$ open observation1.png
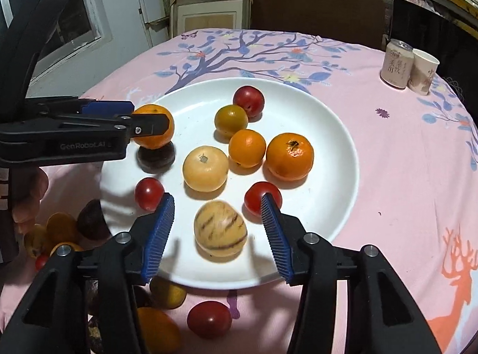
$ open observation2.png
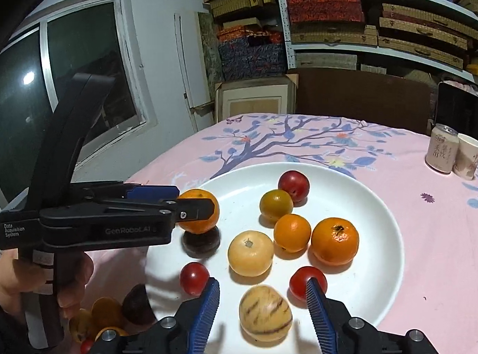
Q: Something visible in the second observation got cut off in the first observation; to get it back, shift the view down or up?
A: up
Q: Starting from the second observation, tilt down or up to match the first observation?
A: down
